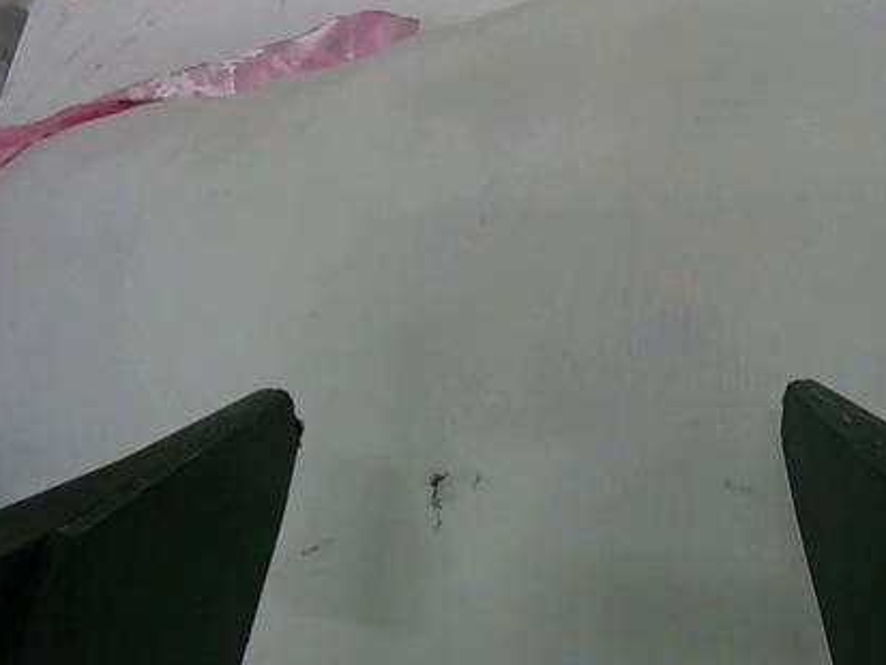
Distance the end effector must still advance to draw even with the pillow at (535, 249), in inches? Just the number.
5
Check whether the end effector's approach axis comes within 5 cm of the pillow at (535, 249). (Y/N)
N
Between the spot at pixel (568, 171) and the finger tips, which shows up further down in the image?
the finger tips
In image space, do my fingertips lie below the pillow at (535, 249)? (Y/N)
Y
